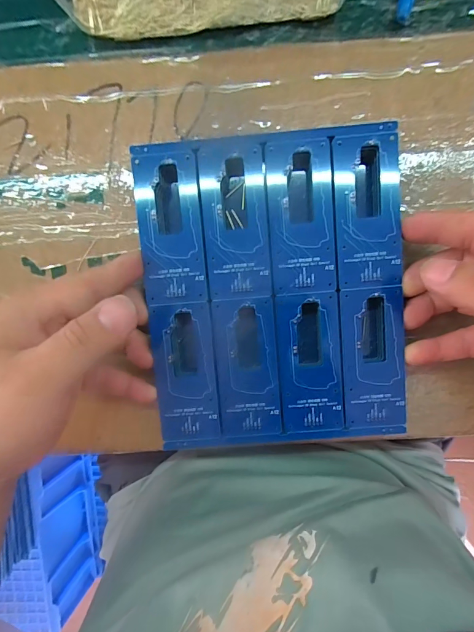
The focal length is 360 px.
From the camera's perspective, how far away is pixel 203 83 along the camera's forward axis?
252mm

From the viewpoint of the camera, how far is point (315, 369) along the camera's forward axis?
0.23m

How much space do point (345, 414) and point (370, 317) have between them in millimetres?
66

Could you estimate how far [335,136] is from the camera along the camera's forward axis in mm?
228

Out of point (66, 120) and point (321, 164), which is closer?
point (321, 164)

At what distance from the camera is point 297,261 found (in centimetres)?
22.9

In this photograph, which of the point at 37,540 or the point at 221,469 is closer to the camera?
the point at 221,469

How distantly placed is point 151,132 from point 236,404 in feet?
0.61

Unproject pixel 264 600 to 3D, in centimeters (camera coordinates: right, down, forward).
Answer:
(1.8, 18.0, 20.1)

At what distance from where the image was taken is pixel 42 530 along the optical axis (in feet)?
1.94

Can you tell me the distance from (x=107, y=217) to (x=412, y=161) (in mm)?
206

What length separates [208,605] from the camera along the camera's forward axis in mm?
200

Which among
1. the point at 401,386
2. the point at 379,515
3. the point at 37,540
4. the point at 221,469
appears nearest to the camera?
the point at 401,386

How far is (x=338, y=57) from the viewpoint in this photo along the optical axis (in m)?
0.25

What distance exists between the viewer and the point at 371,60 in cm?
24.3

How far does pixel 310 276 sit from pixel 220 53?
0.15m

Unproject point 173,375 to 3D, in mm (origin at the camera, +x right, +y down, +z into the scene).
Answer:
(-41, 41, 235)

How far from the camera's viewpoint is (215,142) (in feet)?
0.77

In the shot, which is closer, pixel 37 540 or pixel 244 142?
pixel 244 142

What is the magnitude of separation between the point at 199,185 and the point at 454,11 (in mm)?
192

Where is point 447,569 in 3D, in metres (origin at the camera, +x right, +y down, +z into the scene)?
(0.159, 0.191, 0.234)

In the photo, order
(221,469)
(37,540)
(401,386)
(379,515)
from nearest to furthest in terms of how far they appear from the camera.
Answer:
(401,386) < (379,515) < (221,469) < (37,540)

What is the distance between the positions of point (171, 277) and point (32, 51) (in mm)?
172
